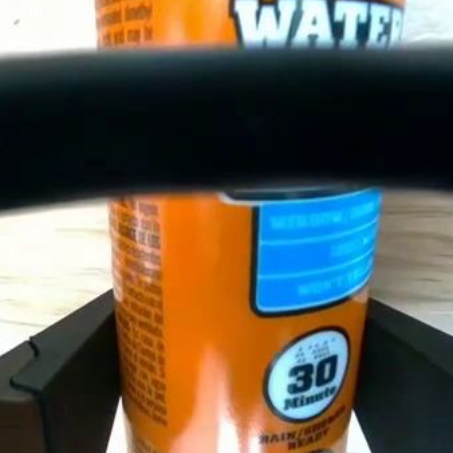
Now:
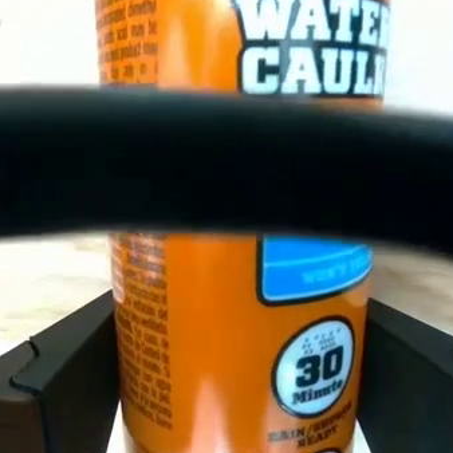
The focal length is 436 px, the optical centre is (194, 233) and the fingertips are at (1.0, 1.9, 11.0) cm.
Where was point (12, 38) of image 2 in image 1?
[26, 34]
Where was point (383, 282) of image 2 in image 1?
[434, 251]
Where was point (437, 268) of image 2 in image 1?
out of view
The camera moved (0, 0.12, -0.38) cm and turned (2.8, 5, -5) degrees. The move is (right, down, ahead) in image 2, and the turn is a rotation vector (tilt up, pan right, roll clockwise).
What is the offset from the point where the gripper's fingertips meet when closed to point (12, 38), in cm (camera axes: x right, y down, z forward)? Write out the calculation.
In image 1: (26, 34)
Lens distortion: small
Without the rotation = (26, 34) rotated by (-2.8, -5, 5) degrees = (3, 37)
Disparity in x = 3 - 12 = -9 px, too small to triangulate
Depth ~ 11.3 cm
Right of the camera = (x - centre x) * depth / focal length = (12 - 194) * 11.3 / 436 = -4.7 cm
Down from the camera = (y - centre y) * depth / focal length = (38 - 233) * 11.3 / 436 = -5.1 cm
From the fingertips = (right, down, depth) - fingertips = (-4.7, -5.1, 11.3) - (1.0, 1.9, 11.0) = (-5.7, -7.0, 0.3) cm
If I closed now, would that point be between the fingertips? no
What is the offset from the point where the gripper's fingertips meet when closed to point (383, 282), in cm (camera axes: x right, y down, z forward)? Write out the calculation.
In image 1: (434, 251)
Lens distortion: small
Without the rotation = (434, 251) rotated by (-2.8, -5, 5) degrees = (384, 290)
Disparity in y = 290 - 282 = 8 px, too small to triangulate
Depth ~ 10.9 cm
Right of the camera = (x - centre x) * depth / focal length = (383 - 194) * 10.9 / 436 = 4.7 cm
Down from the camera = (y - centre y) * depth / focal length = (282 - 233) * 10.9 / 436 = 1.2 cm
From the fingertips = (right, down, depth) - fingertips = (4.7, 1.2, 10.9) - (1.0, 1.9, 11.0) = (3.7, -0.7, -0.1) cm
If I closed now, would that point be between the fingertips? maybe
